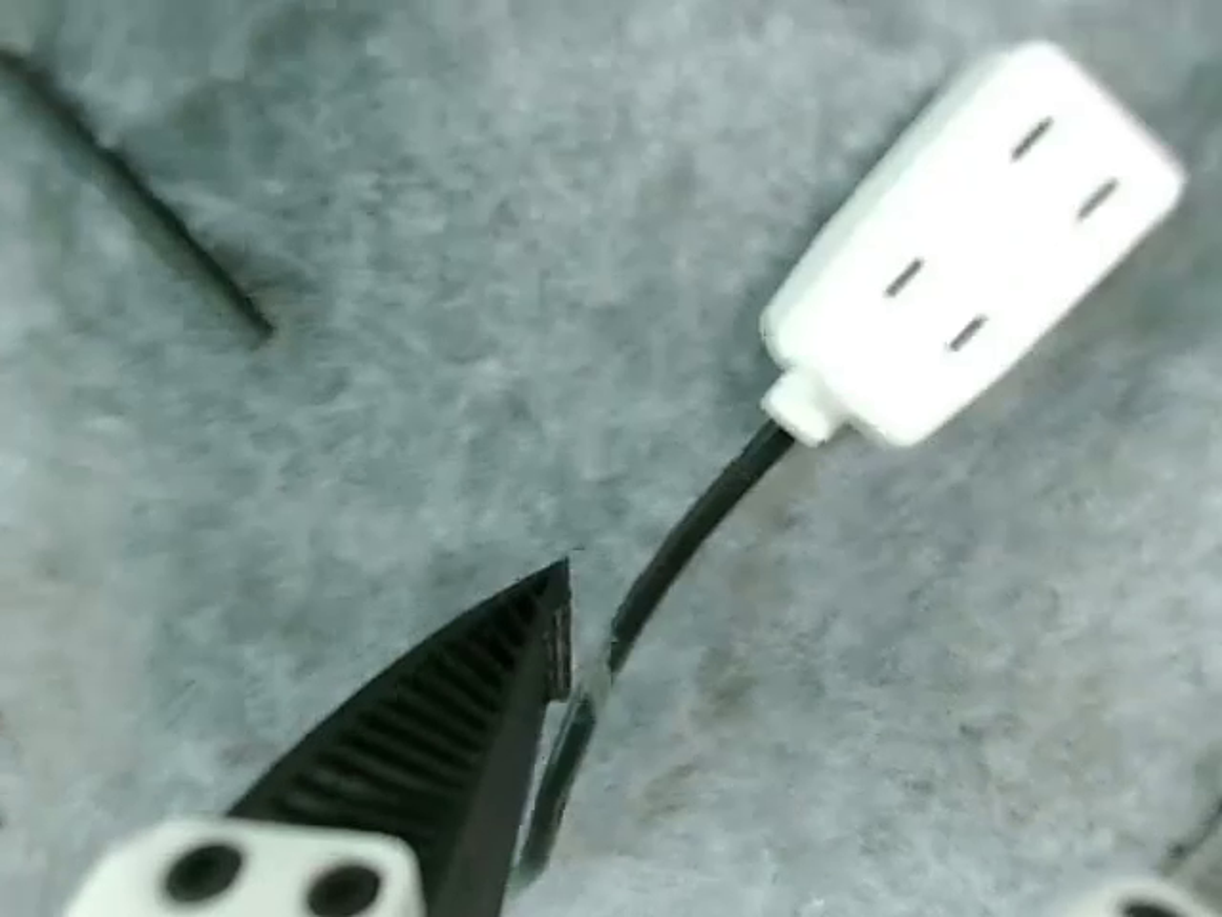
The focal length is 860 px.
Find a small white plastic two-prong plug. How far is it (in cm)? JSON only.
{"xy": [1020, 190], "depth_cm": 10.9}
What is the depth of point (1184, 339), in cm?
13.2
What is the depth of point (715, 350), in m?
0.138
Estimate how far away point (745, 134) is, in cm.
12.5
